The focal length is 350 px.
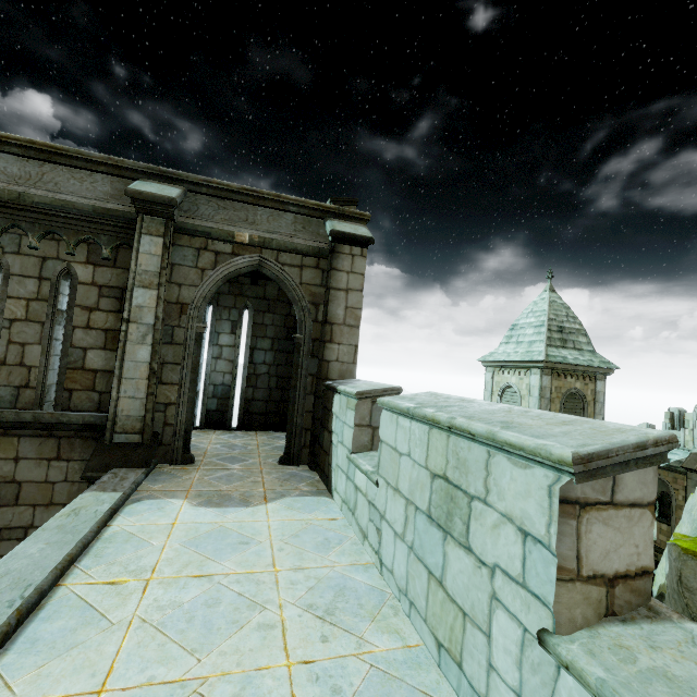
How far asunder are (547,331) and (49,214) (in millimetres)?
23124

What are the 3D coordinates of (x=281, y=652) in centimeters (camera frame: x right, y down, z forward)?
(-45, 206, 236)

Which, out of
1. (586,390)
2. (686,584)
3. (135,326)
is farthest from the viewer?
(586,390)

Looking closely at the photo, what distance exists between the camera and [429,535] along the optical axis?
2.62 metres

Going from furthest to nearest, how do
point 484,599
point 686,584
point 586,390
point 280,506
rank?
point 586,390 → point 686,584 → point 280,506 → point 484,599

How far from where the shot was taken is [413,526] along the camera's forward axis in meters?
2.87

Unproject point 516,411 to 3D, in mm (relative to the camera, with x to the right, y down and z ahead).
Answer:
(1226, 456, 2539)

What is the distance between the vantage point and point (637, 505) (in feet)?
5.67

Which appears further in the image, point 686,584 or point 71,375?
point 686,584

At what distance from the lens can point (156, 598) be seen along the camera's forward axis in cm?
278

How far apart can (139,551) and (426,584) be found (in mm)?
2747

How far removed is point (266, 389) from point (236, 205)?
16.4ft

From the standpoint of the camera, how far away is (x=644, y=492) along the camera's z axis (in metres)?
1.72

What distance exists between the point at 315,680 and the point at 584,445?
84.6 inches

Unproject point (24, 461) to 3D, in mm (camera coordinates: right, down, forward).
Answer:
(-5317, 1850, 5719)

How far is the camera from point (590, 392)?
69.6ft

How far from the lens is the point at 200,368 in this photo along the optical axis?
9.63 meters

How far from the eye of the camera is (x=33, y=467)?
575 centimetres

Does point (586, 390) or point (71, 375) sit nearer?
point (71, 375)

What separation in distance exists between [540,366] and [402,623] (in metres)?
20.5

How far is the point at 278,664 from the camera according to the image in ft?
7.43

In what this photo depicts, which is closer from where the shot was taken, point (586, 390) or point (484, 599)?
point (484, 599)

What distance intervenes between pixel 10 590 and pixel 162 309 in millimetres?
4464
